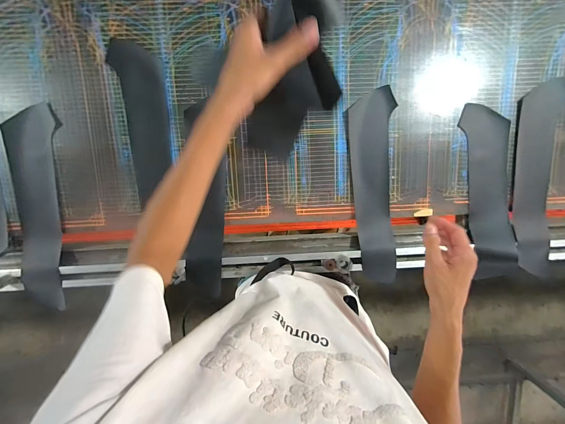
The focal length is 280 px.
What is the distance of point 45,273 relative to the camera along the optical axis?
2.030ft

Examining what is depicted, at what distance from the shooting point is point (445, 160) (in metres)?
0.657

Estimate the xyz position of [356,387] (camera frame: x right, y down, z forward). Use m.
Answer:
(0.090, 0.214, 0.338)

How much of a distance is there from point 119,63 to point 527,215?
1.013m

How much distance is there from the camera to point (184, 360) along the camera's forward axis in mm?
286

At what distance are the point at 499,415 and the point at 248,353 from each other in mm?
2225

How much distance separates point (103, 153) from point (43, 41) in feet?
0.870

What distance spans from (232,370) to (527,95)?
0.828 metres

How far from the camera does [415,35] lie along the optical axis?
61.4cm

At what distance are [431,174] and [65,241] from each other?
2.856ft

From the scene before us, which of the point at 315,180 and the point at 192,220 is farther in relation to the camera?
the point at 315,180

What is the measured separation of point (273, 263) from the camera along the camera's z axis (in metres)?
0.623

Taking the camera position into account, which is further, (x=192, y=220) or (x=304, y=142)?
(x=304, y=142)

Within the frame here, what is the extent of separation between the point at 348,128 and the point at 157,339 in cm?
55.0

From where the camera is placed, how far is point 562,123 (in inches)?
25.51

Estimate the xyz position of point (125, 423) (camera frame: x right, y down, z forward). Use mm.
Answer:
(-113, 152, 199)

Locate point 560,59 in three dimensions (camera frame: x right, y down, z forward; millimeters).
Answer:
(628, -345, 627)

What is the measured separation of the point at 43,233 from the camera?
62.5 centimetres

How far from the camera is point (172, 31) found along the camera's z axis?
0.600 m

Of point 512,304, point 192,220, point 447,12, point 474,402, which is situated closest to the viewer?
point 192,220

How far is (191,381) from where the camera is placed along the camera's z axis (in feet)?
0.868

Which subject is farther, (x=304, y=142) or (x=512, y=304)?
(x=512, y=304)

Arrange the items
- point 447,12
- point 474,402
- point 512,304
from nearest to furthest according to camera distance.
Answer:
point 447,12 < point 512,304 < point 474,402
